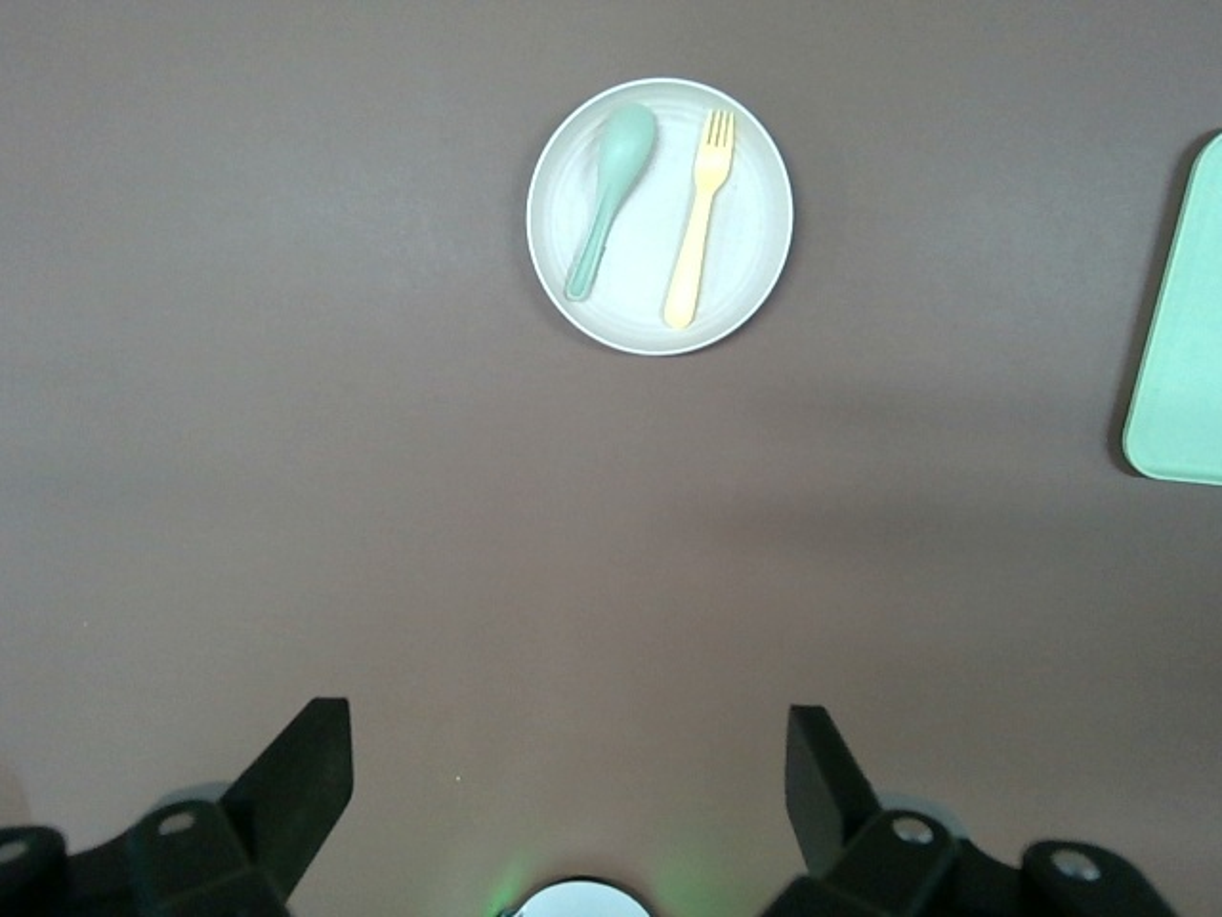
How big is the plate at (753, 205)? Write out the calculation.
Actual size ≈ 20.4 cm
Edge pixels: (660, 79), (660, 354)
Size in the image = 354 − 79 = 275 px
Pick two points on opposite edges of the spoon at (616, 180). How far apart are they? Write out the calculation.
Actual size ≈ 14.5 cm
Edge pixels: (589, 294), (636, 103)
Size in the image = √((636 − 589)² + (294 − 103)²) = 197 px
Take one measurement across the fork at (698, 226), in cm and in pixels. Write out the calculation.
Actual size ≈ 16.2 cm
Edge pixels: (678, 326), (723, 111)
Size in the image = √((723 − 678)² + (326 − 111)²) = 220 px
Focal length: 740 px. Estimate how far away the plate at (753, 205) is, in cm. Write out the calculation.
Distance = focal length × actual size / size in the image = 740 × 20.4 / 275 = 54.9 cm
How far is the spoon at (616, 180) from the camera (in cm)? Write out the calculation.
Distance = focal length × actual size / size in the image = 740 × 14.5 / 197 = 54.5 cm
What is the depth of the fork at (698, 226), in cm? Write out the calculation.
Distance = focal length × actual size / size in the image = 740 × 16.2 / 220 = 54.5 cm
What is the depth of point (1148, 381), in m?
0.574
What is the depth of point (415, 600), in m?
0.658
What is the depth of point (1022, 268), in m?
0.570
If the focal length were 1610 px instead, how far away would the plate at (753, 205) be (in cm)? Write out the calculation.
Distance = focal length × actual size / size in the image = 1610 × 20.4 / 275 = 119.4 cm
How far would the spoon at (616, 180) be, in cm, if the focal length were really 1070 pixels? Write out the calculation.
Distance = focal length × actual size / size in the image = 1070 × 14.5 / 197 = 78.8 cm
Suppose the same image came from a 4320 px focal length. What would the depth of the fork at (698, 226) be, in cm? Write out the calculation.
Distance = focal length × actual size / size in the image = 4320 × 16.2 / 220 = 318.1 cm
